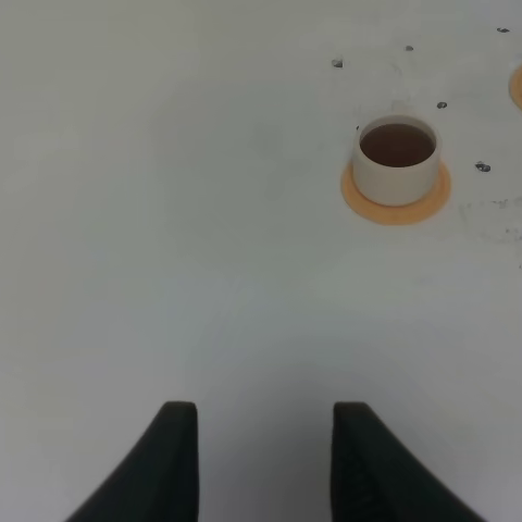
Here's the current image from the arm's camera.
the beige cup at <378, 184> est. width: 0.053 m.
